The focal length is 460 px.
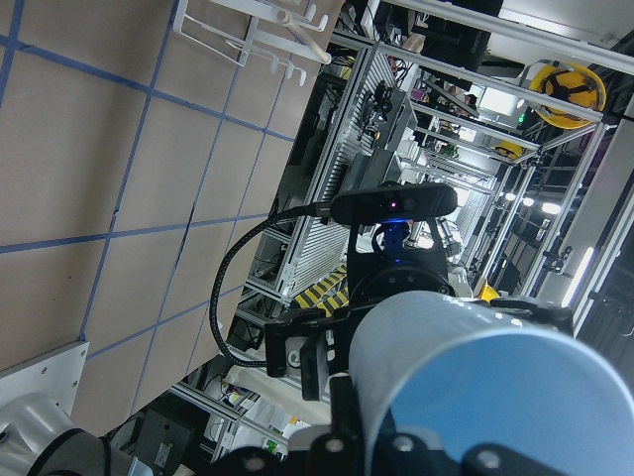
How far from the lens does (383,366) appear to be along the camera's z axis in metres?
0.129

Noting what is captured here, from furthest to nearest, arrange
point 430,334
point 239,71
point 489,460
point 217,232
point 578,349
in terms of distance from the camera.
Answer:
point 217,232 → point 239,71 → point 578,349 → point 430,334 → point 489,460

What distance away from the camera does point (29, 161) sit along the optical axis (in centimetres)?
54.7

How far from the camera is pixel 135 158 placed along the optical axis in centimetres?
73.0

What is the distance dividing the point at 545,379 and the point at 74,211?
0.657 m

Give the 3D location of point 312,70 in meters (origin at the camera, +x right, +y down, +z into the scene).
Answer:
(-0.036, -0.471, 1.305)

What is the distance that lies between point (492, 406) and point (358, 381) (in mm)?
67

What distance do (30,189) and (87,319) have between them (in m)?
0.291

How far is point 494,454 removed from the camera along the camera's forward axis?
0.100 m

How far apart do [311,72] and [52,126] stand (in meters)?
0.862

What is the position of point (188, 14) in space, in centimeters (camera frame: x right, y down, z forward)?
(-21.1, -34.6, 71.4)

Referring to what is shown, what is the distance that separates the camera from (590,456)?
0.498 feet

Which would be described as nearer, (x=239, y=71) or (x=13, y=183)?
(x=13, y=183)

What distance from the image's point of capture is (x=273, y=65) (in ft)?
3.264

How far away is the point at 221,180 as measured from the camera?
1.039 meters

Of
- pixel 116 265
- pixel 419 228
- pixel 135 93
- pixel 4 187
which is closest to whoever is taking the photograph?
pixel 419 228

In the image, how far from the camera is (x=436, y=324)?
5.41 inches

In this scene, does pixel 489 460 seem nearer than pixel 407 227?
Yes

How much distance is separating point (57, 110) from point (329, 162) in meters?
1.540

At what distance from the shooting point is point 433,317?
145 millimetres

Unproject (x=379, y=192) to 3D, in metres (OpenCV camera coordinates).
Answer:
(0.037, -0.030, 0.311)

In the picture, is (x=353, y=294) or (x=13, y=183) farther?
(x=13, y=183)

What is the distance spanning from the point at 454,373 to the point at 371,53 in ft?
6.589
